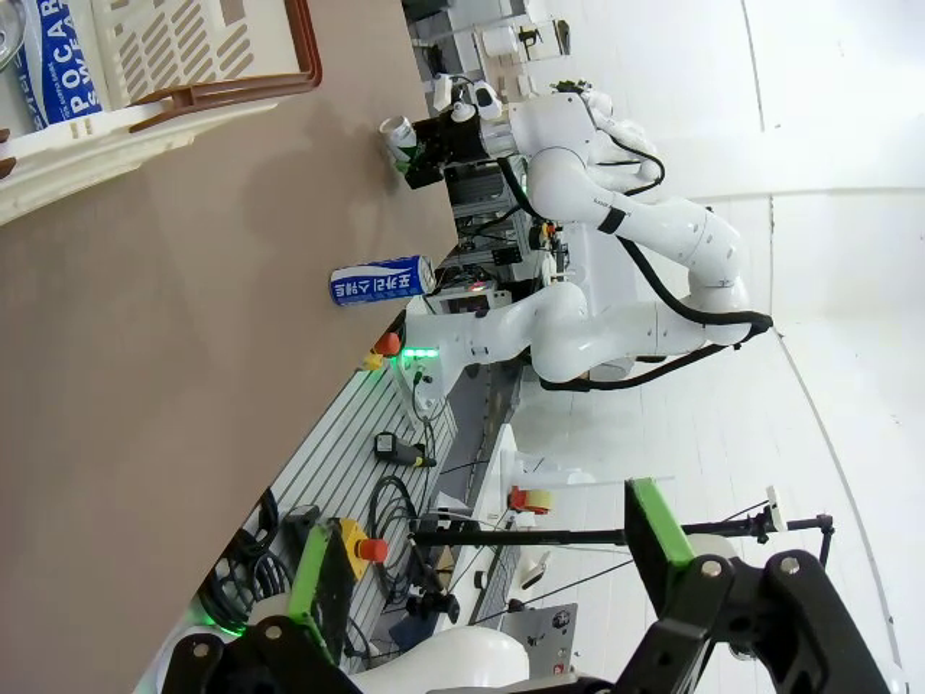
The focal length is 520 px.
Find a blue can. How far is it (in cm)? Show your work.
Location: (399, 278)
Opposite edges: (379, 262), (385, 299)
Span in the image = sqrt((385 - 379)^2 + (299 - 262)^2) = 37 px
Actual span: about 5.0 cm
Depth = focal length * actual span / span in the image = 520 * 5.0 / 37 = 70.3 cm
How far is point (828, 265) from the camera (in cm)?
327.9
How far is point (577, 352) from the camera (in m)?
1.110
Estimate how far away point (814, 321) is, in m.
3.466
